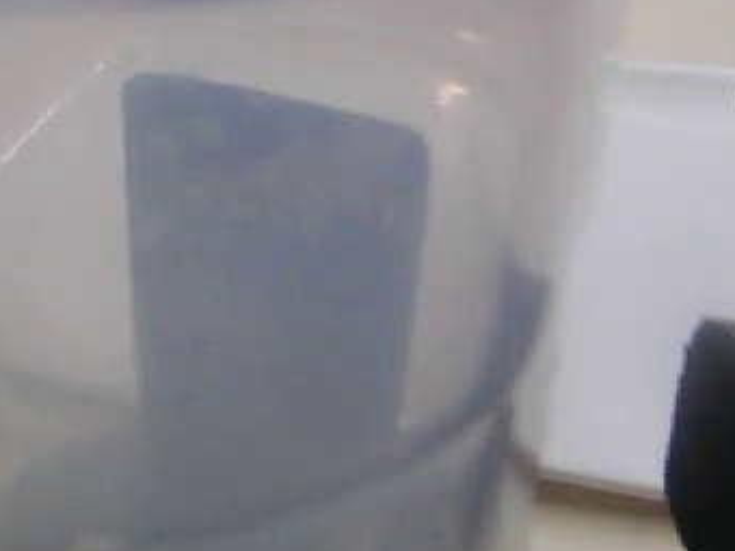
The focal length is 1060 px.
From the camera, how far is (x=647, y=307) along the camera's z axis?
10.13 inches

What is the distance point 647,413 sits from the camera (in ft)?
0.75

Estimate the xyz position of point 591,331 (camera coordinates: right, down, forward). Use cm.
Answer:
(5.0, 1.2, 25.0)

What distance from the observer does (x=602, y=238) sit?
281 mm

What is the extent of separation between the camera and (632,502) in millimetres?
211

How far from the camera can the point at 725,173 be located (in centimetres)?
30.5

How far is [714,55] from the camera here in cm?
36.9

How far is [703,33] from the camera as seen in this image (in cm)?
38.4

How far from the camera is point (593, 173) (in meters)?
0.31

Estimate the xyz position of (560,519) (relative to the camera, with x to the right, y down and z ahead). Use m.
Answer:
(0.035, 0.044, 0.207)

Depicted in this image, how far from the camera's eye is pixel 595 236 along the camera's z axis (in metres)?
0.28
